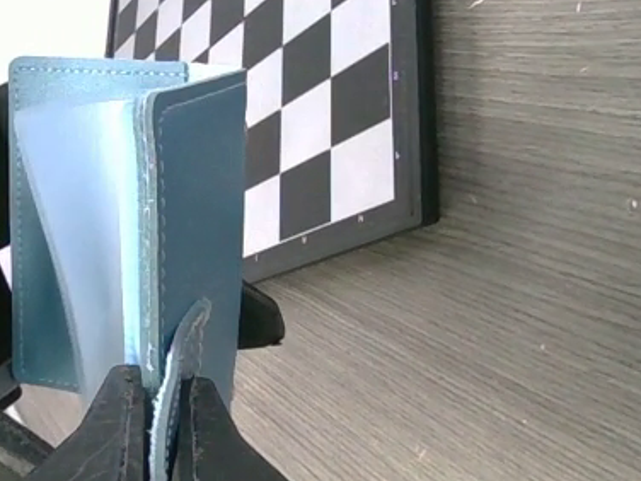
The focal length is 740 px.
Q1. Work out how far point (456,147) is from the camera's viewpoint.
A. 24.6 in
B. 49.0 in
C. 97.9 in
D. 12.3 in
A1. D

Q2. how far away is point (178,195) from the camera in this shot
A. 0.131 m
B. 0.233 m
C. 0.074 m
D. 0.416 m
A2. A

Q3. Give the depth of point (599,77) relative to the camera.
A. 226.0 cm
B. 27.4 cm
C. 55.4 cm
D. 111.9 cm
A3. B

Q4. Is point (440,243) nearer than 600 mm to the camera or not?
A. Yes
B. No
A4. A

